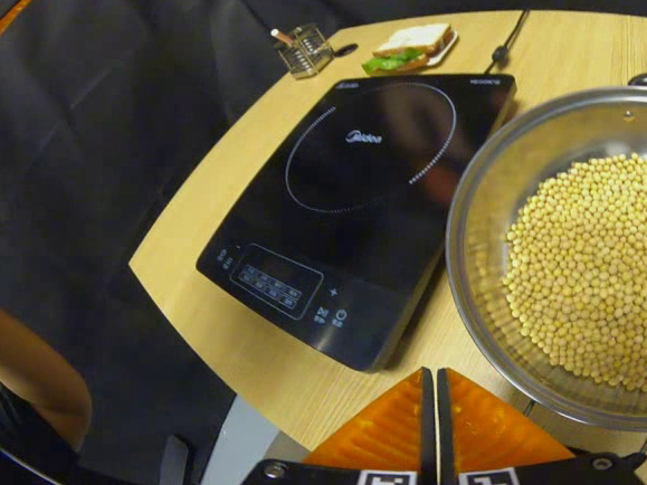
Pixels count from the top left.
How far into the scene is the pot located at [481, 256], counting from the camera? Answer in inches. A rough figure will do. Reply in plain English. Maybe 8 in.
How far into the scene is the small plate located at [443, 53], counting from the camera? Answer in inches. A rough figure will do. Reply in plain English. It's roughly 17 in from the lens.
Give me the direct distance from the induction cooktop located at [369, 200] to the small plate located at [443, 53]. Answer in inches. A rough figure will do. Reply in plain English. About 14 in, straight-line.
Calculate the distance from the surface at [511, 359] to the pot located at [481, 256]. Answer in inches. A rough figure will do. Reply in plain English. Around 3 in.
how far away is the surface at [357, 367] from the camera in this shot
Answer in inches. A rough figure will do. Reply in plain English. It's 8 in away.
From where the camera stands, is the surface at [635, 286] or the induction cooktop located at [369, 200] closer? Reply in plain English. The surface at [635, 286], I think.
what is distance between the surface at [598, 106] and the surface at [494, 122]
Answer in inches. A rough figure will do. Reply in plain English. ~4 in
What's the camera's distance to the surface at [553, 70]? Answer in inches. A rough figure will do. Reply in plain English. I'd estimate 13 in.
